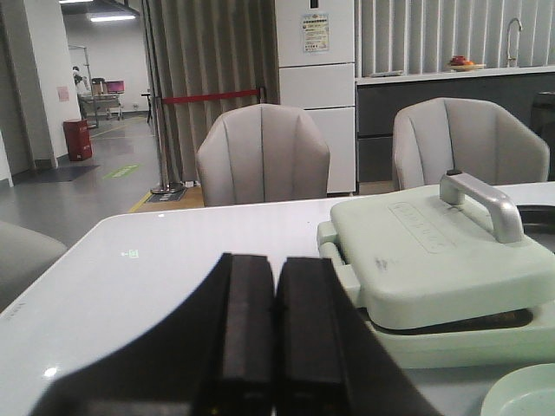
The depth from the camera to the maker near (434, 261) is 15 inches.
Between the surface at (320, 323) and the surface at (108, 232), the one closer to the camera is the surface at (320, 323).
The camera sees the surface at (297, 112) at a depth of 65 inches.
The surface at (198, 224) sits 33 inches from the camera.
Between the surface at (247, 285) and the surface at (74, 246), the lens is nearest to the surface at (247, 285).
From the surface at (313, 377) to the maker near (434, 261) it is 14 inches.
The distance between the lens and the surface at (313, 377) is 3 inches.
